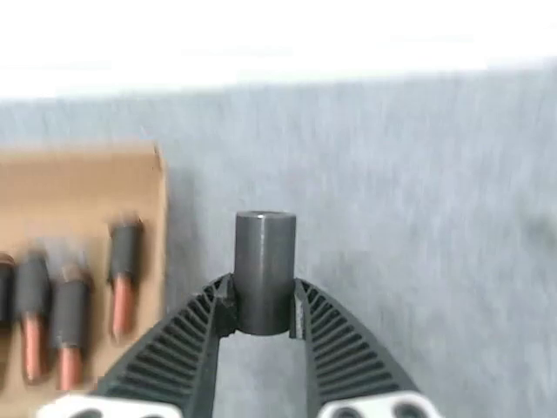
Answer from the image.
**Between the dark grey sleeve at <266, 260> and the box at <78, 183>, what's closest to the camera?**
dark grey sleeve

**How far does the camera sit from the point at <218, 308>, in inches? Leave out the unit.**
4.3

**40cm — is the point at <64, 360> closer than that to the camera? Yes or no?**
Yes.

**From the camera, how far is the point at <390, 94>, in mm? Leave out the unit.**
393

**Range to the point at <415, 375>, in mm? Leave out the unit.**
194

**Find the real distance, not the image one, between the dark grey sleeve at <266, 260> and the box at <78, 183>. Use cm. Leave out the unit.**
19.3

